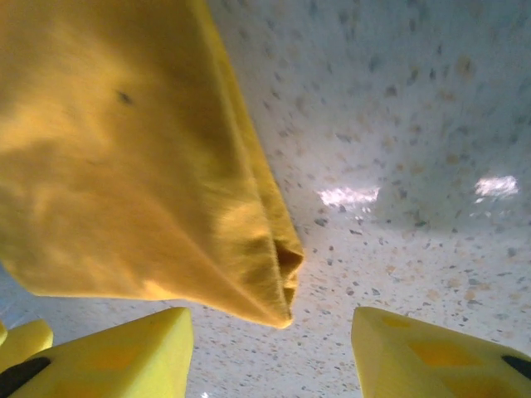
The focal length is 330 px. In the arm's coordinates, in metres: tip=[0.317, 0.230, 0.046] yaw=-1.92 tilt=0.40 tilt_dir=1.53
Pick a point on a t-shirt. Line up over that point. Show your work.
T-shirt: at (125, 166)
Where the gripper would land: (303, 252)
Error right in the image ≈ -0.062 m
Error up in the image ≈ 0.028 m
Image right, in the arm's axes = (cos(yaw), sin(yaw)) = (cos(-1.92), sin(-1.92)) = (-0.342, -0.940)
Image up, in the arm's axes = (-sin(yaw), cos(yaw)) = (0.940, -0.342)
Move = error right × image right + error up × image up = -0.062 × (-0.342, -0.940) + 0.028 × (0.940, -0.342) = (0.048, 0.049) m
Target = tip + move = (0.317, 0.230) + (0.048, 0.049) = (0.365, 0.279) m
Length of the move = √(0.048² + 0.049²) = 0.069 m
Lined up before moving (within 0.02 m)? 0.069 ≥ 0.02, so no
